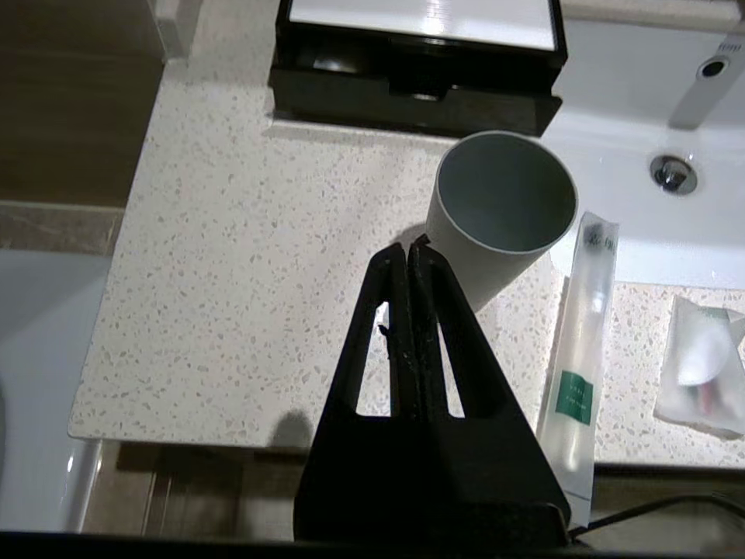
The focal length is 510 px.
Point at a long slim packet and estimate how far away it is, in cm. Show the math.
Location: (578, 365)
Opposite edges: (548, 364), (603, 370)
Span in pixels = √((603 − 548)² + (370 − 364)²) = 55 px
Physical span ≈ 3.7 cm
Depth = focal length × physical span ÷ span in pixels = 510 × 3.7 ÷ 55 = 34.3 cm
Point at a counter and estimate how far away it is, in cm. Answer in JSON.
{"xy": [240, 295], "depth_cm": 34.9}
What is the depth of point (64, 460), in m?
0.500
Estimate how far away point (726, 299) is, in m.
0.374
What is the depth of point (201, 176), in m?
0.383
